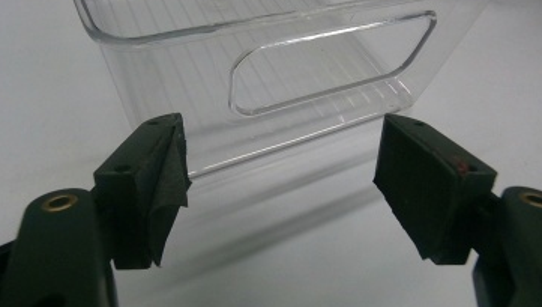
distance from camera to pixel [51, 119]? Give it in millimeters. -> roughly 158 millimetres
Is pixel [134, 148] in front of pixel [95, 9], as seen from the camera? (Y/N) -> Y
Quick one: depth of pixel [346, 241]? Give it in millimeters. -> roughly 146 millimetres
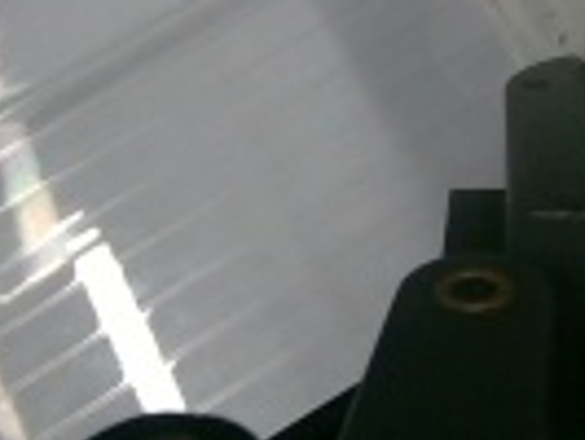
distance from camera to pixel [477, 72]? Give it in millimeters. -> roughly 175 millimetres
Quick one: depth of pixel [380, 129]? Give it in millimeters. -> roughly 178 millimetres
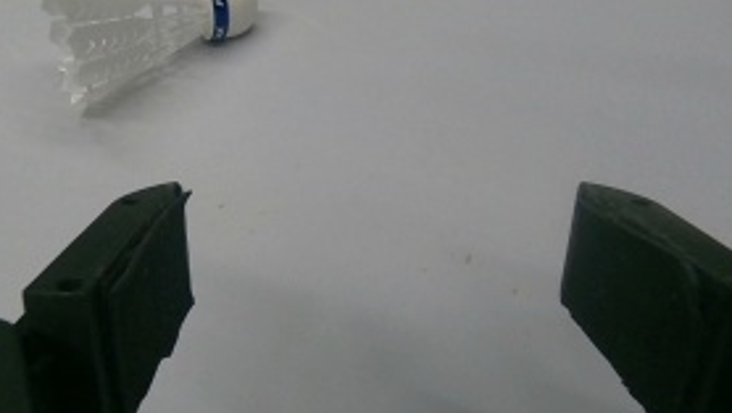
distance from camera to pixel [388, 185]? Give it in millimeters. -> roughly 170 millimetres
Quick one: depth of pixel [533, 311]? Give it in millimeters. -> roughly 139 millimetres
